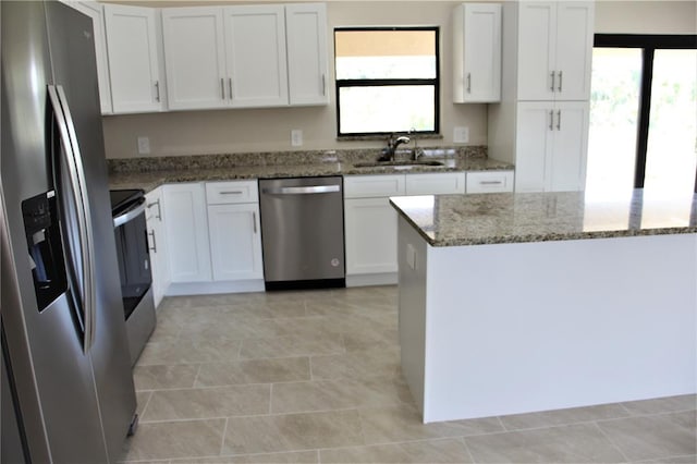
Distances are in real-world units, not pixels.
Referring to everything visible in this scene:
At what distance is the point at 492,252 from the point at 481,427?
74cm

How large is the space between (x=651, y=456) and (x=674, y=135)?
3750mm

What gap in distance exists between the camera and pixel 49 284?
1450mm

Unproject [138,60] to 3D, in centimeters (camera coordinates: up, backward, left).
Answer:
(122, -373, 149)

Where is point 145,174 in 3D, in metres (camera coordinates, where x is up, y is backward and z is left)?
(0.43, -3.96, 1.53)

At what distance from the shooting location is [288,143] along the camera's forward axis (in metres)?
4.32

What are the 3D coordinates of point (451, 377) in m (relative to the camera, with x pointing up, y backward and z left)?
(-0.60, -2.16, -0.42)

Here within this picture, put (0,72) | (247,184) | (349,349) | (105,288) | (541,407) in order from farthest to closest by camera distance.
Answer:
1. (247,184)
2. (349,349)
3. (541,407)
4. (105,288)
5. (0,72)

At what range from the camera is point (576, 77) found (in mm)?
3898

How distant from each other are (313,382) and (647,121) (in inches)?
154

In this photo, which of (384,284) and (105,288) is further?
(384,284)

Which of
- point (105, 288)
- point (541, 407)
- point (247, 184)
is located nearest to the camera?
point (105, 288)

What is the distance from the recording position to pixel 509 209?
2336mm

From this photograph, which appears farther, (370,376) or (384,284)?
(384,284)

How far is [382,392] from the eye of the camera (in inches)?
96.9

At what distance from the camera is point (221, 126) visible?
425 centimetres

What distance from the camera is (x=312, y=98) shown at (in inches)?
155

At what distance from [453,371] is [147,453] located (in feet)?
4.12

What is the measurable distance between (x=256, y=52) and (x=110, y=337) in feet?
8.47

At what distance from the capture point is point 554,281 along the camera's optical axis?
2117mm

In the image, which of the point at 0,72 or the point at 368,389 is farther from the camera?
the point at 368,389

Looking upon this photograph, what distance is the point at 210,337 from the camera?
124 inches

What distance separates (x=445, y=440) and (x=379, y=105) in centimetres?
299
